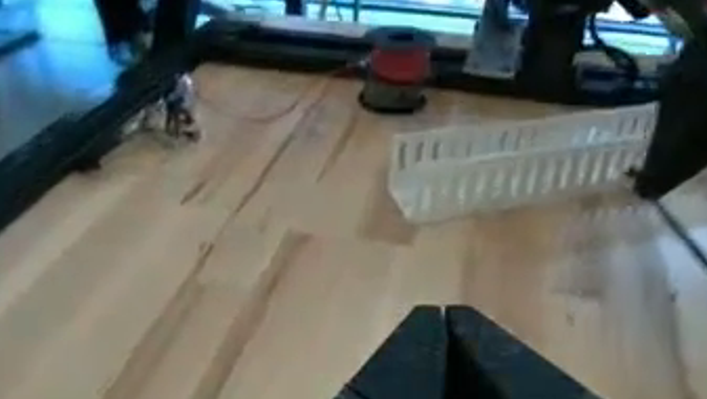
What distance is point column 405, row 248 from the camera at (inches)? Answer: 18.0 inches
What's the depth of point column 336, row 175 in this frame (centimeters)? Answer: 53.9 centimeters
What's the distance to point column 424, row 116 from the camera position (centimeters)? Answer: 63.7 centimeters
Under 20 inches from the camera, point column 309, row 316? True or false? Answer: true
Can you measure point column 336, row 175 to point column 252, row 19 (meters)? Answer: 0.344 meters
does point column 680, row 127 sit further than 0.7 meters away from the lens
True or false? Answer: false
